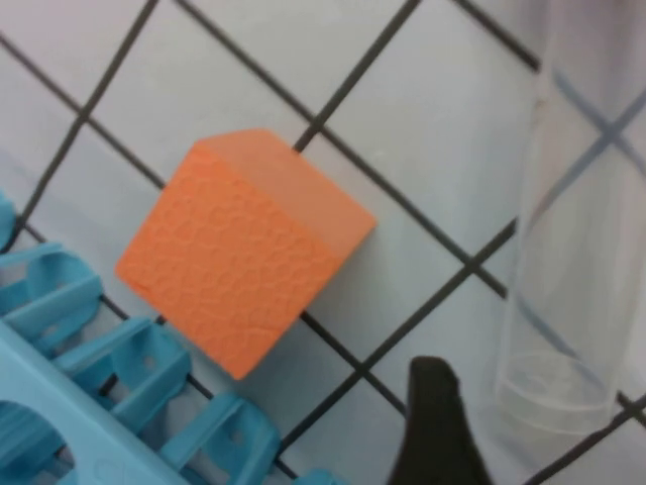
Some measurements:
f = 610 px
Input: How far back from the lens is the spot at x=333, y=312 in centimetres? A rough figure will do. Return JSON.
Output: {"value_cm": 16}
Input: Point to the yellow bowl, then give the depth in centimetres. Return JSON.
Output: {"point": null, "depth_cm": null}
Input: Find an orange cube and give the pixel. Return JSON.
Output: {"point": [243, 263]}
